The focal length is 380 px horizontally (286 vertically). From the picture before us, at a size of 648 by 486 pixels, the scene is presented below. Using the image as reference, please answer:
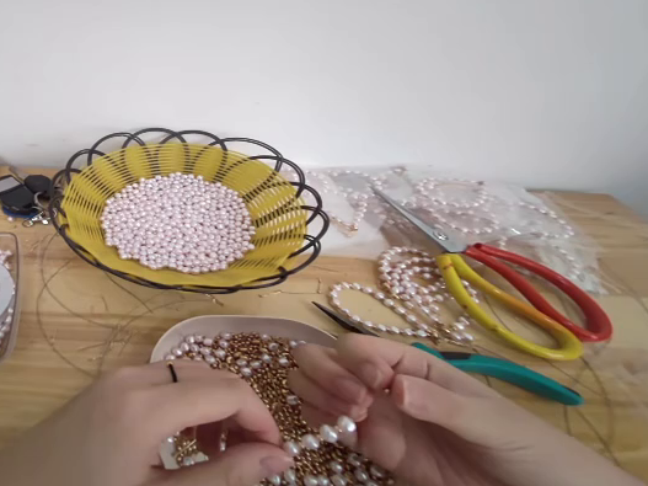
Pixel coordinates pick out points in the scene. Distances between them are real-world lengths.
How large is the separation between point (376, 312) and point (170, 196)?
0.195m

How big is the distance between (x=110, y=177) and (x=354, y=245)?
232 millimetres

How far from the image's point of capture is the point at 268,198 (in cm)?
36.6

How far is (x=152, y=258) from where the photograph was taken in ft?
0.936

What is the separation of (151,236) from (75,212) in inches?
2.69

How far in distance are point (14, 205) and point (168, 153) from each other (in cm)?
16.2

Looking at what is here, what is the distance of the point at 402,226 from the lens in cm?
43.1

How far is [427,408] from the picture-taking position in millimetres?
209

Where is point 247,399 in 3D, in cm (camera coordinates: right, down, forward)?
(-3.2, 8.7, 18.7)

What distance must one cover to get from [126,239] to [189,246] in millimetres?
51

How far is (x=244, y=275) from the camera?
279 mm

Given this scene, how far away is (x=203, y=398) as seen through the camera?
0.173 metres

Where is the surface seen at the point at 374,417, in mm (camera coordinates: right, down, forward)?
(17, 113, 254)

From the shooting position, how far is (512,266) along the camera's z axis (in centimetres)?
44.4

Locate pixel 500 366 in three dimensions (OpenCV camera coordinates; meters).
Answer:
(0.095, 0.097, 0.352)

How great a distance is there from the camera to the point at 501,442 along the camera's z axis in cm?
23.1

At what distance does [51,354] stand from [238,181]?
0.811 ft

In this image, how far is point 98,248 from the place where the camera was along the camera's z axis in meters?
0.260
